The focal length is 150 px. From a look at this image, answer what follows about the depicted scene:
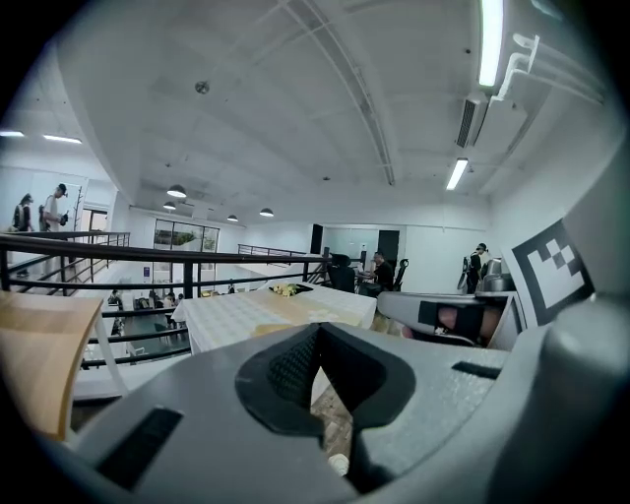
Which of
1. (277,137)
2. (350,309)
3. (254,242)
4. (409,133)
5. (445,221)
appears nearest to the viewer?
(350,309)

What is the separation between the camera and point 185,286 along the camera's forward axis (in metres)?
0.831

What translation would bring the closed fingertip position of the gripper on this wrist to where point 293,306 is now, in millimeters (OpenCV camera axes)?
(-152, 309, 787)

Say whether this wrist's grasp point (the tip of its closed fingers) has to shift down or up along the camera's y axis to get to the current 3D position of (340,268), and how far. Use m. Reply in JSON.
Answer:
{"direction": "down", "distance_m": 0.186}

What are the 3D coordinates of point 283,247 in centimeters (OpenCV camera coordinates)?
(-134.7, -7.0, 604.9)

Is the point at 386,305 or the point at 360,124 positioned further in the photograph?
the point at 360,124

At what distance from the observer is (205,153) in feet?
9.873

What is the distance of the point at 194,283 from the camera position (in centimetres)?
88.8

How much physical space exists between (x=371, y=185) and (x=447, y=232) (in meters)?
2.625

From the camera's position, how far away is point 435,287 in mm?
3269

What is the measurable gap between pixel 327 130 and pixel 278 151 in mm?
1397

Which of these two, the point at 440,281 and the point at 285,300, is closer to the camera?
the point at 285,300

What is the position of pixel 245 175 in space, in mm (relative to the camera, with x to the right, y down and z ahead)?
(-2359, -2450, 4378)

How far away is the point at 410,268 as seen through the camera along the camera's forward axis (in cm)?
370.6

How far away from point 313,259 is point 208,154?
407.4 centimetres

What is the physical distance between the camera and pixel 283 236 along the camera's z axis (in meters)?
6.079

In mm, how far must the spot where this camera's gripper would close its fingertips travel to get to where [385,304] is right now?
74

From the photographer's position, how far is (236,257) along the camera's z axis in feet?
3.798

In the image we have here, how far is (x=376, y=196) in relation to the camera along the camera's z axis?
4.284 metres

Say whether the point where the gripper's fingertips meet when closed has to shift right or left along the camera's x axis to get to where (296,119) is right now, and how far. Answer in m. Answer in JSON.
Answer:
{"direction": "left", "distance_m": 0.394}

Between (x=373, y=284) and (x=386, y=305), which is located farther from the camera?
(x=373, y=284)

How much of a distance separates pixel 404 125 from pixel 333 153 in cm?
177.7

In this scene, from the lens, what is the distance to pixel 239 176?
14.468 ft

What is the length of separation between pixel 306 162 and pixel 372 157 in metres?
1.781

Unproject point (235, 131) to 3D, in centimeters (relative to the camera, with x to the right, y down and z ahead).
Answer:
(-175.8, -257.0, 249.3)

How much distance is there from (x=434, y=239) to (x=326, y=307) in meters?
4.041

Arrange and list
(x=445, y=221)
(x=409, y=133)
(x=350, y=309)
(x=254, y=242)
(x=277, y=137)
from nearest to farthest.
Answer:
(x=350, y=309)
(x=409, y=133)
(x=277, y=137)
(x=445, y=221)
(x=254, y=242)
